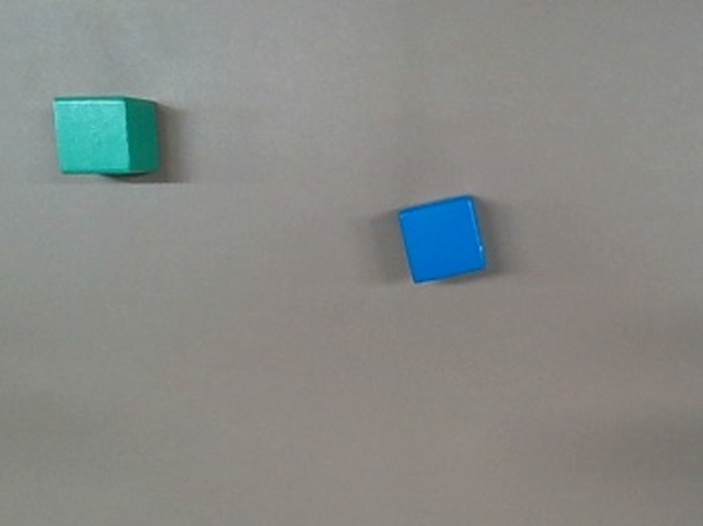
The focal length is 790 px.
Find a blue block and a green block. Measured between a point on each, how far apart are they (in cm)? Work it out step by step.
Blue block: at (441, 230), depth ≈ 51.6 cm
Green block: at (108, 137), depth ≈ 50.7 cm
Difference across the image ≈ 22.4 cm
Depth difference = 51.6 - 50.7 = 0.9 cm
Total distance = sqrt(difference across the image^2 + depth difference^2) = sqrt(22.4^2 + 0.9^2) = 22.4 cm
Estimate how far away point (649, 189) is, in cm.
55.4
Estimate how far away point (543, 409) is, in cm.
58.8
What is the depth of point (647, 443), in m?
0.590
